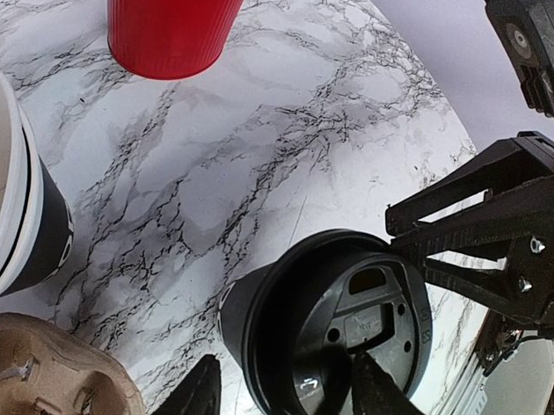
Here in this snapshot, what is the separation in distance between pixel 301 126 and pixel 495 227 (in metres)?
0.195

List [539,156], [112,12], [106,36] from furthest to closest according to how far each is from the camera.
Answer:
[106,36]
[112,12]
[539,156]

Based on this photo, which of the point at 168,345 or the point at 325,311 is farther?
the point at 168,345

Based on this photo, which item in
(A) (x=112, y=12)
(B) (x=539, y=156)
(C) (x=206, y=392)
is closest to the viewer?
(C) (x=206, y=392)

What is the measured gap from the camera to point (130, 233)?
0.180m

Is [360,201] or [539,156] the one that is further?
[360,201]

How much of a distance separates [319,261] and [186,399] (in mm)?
62

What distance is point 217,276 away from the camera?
7.82 inches

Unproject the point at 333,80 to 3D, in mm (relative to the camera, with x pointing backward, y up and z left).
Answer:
(-290, 134, -59)

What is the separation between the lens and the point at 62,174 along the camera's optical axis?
0.167 m

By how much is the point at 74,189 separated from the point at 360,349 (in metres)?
0.193

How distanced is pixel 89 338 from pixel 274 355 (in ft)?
0.464

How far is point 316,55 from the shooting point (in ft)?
0.948

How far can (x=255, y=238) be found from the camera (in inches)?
8.50

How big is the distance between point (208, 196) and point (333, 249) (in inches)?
4.97

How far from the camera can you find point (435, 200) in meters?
0.129

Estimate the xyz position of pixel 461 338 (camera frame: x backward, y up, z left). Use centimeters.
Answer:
(-29.3, -16.2, -22.8)

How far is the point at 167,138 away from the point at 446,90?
43.1cm

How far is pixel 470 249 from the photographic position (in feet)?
0.446

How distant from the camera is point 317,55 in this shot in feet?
0.952

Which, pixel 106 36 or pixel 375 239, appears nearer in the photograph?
pixel 375 239

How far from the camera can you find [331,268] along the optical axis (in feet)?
0.311

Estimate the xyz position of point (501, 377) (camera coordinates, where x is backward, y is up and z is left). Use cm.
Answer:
(-33.2, -27.6, -36.6)
